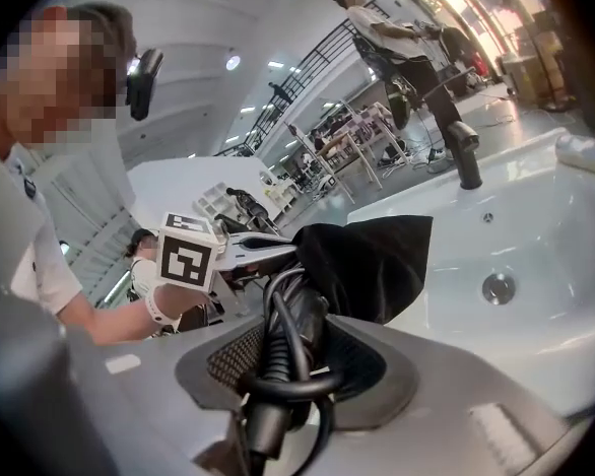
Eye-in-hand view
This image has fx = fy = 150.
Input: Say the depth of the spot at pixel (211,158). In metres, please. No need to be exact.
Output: 3.80 metres
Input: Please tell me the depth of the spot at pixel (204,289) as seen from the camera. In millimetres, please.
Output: 152 millimetres
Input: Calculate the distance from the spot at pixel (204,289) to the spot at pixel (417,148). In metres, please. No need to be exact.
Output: 2.38 metres
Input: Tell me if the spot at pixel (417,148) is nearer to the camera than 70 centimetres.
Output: no
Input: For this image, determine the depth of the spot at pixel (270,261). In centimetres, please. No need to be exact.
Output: 20 centimetres
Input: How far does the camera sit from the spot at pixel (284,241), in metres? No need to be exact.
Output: 0.25 metres
